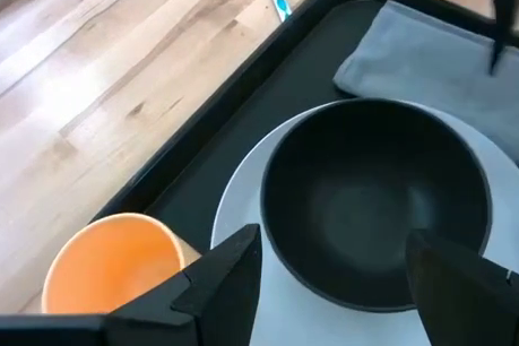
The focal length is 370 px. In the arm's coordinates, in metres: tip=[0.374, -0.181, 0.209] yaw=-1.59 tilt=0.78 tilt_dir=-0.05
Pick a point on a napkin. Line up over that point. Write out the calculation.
Napkin: at (446, 83)
Where the gripper would land: (305, 306)
Gap right in the image ≈ 0.141 m
Gap up in the image ≈ 0.212 m
Image right, in the arm's axes = (cos(yaw), sin(yaw)) = (cos(-1.59), sin(-1.59)) = (-0.019, -1.000)
Image up, in the arm's axes = (-sin(yaw), cos(yaw)) = (1.000, -0.019)
Move = gap right · image right + gap up · image up = 0.141 · (-0.019, -1.000) + 0.212 · (1.000, -0.019) = (0.209, -0.145) m
New position = tip + move = (0.374, -0.181) + (0.209, -0.145) = (0.583, -0.326) m
Distance to move = √(0.209² + (-0.145)²) = 0.254 m
Lined up before moving (within 0.02 m)? 0.254 ≥ 0.02, so no
